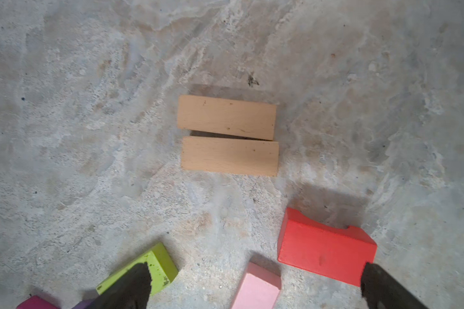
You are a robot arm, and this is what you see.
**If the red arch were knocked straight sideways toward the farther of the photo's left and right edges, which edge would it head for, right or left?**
left

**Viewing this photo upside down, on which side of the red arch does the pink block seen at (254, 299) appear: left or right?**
right

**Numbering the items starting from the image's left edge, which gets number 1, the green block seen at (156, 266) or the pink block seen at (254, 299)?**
the green block

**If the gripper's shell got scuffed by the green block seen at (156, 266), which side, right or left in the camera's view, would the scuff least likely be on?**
right

